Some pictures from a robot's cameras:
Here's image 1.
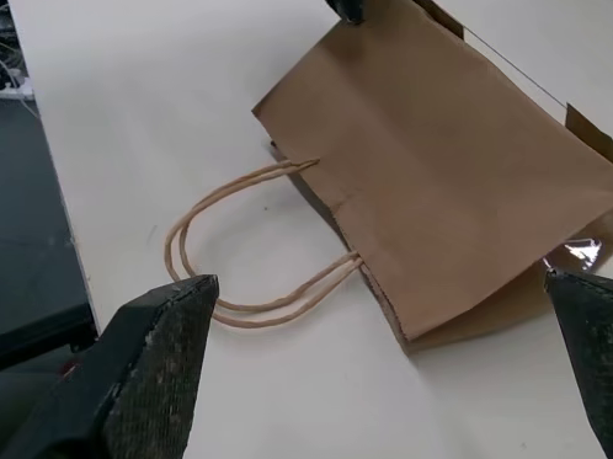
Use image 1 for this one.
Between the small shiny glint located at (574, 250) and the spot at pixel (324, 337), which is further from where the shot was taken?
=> the spot at pixel (324, 337)
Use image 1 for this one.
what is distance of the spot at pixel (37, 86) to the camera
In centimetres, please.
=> 39 cm
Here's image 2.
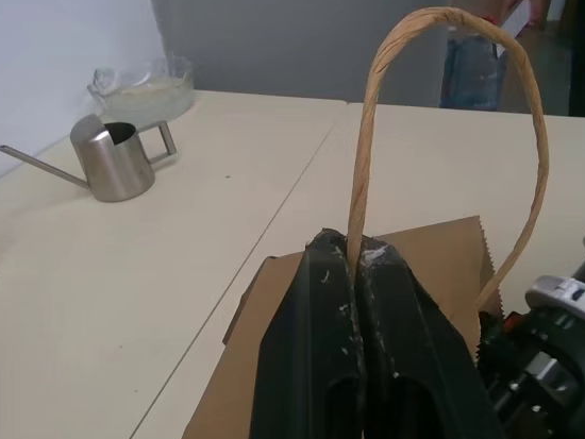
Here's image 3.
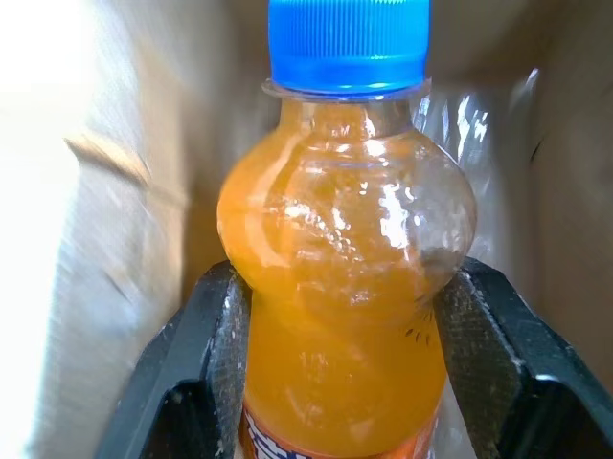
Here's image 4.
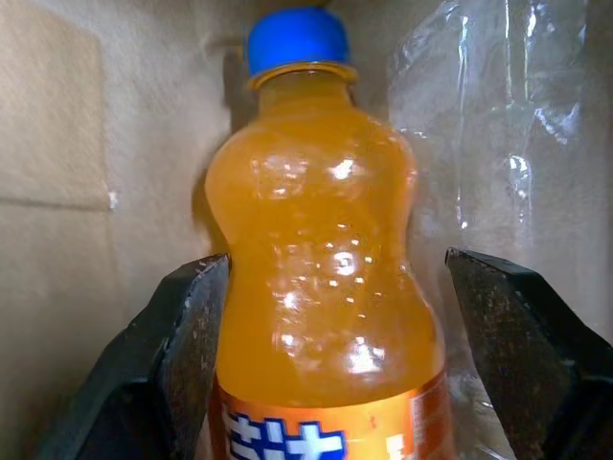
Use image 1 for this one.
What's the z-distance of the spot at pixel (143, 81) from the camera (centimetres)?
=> 40 cm
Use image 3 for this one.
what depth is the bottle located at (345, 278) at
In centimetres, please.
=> 7 cm
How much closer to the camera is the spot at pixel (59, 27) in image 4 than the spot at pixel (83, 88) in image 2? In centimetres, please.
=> 62 cm
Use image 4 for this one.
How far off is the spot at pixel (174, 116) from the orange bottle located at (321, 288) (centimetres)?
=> 7 cm
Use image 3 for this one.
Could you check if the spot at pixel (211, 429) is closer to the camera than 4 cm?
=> no
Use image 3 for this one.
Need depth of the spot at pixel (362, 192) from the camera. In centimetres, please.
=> 7 cm
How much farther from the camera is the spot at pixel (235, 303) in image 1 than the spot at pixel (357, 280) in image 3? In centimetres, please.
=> 20 cm
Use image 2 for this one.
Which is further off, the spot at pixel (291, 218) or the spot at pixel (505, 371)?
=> the spot at pixel (291, 218)
